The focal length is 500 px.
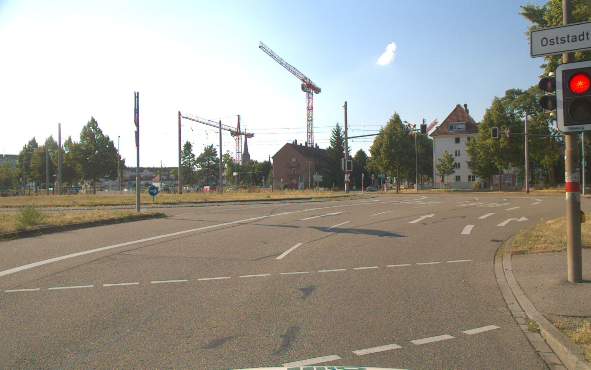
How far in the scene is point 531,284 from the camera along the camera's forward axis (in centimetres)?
752

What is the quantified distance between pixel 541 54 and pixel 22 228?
1360 cm

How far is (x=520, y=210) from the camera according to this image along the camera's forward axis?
2331 cm

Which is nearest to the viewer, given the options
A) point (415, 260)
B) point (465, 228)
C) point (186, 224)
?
point (415, 260)

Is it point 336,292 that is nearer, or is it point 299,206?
point 336,292

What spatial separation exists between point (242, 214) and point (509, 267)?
1511cm

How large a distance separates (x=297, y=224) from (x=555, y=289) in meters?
11.5

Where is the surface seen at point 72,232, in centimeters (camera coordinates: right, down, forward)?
(-688, 146, 1498)

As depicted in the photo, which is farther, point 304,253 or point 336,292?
point 304,253

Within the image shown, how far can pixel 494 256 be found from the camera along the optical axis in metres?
10.4

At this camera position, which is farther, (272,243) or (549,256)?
(272,243)

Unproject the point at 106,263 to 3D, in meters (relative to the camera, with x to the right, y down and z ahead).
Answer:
(-3.66, 1.47, 9.37)

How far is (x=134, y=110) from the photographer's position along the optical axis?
65.4 ft

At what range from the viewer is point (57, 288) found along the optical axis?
23.9 feet

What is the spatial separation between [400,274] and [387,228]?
8028 millimetres

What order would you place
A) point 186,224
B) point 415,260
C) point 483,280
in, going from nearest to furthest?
point 483,280
point 415,260
point 186,224

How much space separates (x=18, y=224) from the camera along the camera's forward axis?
633 inches

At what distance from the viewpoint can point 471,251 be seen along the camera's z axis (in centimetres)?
1103

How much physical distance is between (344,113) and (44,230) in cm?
3665

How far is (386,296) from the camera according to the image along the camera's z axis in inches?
268

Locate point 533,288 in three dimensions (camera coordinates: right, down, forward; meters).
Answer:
(3.43, 1.49, 7.33)

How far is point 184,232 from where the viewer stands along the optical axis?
50.6 feet

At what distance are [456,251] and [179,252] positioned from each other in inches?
243
